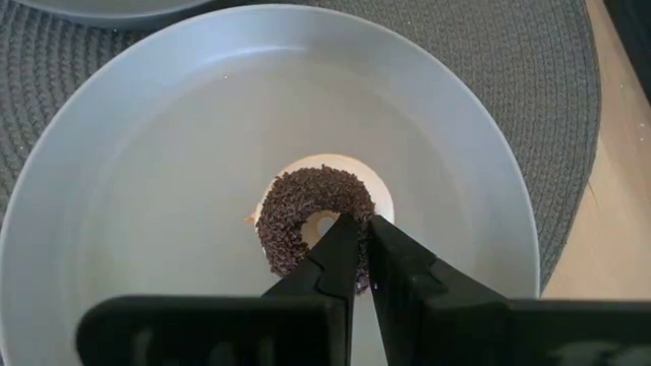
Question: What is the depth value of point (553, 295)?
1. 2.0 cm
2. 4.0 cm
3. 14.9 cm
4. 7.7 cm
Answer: 3

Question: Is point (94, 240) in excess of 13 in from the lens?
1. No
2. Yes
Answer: 1

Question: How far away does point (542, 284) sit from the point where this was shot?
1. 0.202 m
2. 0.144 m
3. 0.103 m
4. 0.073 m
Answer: 2

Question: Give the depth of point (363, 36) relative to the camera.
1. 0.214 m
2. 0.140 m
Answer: 2

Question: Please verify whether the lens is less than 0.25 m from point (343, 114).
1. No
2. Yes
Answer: 2

